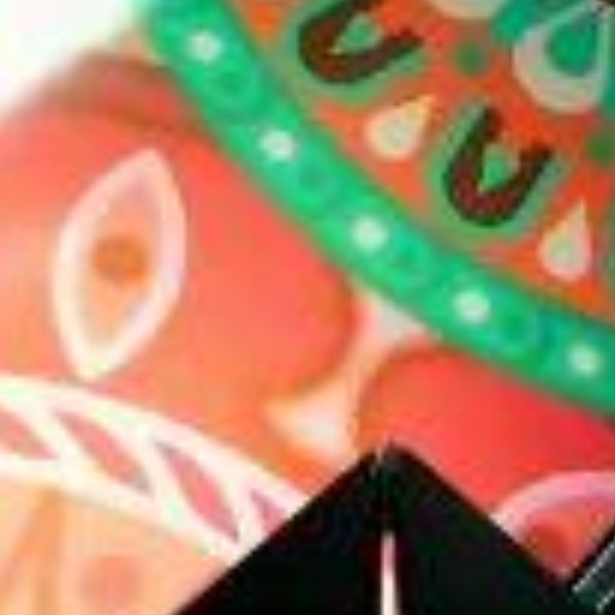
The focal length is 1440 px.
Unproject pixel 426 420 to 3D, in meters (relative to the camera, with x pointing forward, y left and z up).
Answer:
(0.492, -0.041, -0.039)

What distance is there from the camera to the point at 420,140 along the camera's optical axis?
0.52 meters

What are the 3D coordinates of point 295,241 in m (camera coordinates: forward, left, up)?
(0.496, 0.004, 0.023)

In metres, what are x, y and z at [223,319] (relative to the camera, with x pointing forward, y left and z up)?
(0.482, 0.028, -0.004)

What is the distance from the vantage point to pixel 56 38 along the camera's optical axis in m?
0.49

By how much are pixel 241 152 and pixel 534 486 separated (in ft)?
0.51

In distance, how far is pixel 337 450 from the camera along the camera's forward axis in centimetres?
48.1

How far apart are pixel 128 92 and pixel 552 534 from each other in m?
0.21

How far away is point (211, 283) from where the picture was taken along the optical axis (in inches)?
19.08

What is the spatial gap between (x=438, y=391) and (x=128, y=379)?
10.7cm

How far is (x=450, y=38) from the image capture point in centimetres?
53.4

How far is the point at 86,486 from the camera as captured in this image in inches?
17.96

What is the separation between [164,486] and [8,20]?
168 millimetres

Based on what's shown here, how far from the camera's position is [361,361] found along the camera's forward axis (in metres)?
0.49

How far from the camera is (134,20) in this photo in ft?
1.65

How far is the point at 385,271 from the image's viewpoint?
502mm

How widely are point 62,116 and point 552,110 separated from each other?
0.18m

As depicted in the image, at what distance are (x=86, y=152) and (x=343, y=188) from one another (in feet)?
0.29
